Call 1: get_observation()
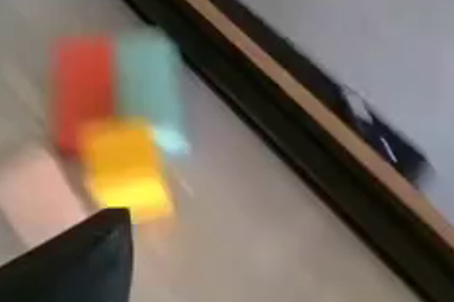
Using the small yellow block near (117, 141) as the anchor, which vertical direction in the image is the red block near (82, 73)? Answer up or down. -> Up
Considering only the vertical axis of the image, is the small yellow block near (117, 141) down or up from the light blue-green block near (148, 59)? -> Down
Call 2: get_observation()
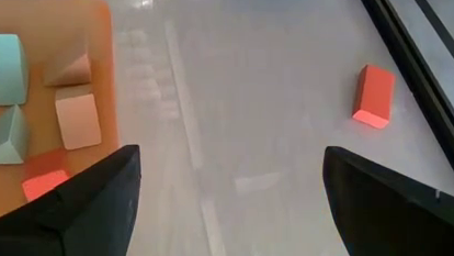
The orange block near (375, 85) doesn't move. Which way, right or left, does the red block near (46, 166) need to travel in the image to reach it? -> Right
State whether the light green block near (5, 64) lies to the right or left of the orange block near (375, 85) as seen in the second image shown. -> Left
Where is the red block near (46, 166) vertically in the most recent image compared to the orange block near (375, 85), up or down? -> Down
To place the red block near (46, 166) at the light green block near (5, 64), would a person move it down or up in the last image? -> Up
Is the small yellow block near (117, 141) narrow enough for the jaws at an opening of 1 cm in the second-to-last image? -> No
